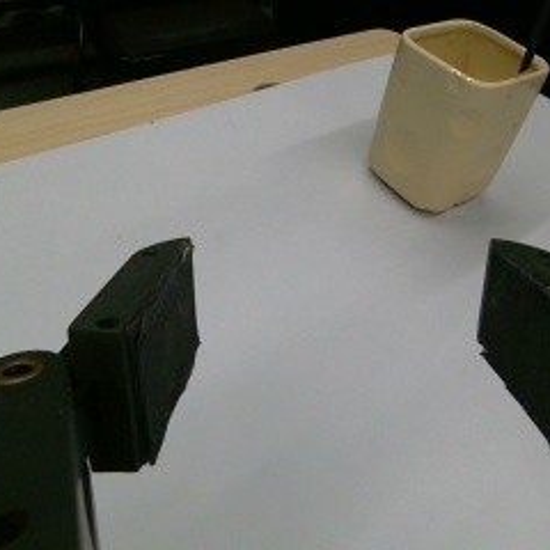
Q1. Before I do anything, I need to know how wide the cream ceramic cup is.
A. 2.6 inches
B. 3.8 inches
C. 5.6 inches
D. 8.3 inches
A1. B

